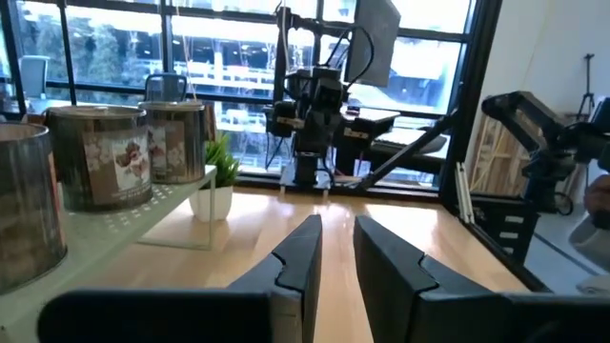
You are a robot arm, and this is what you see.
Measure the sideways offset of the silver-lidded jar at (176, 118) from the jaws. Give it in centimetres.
left 16 centimeters
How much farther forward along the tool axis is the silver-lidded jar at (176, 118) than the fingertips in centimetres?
26 centimeters
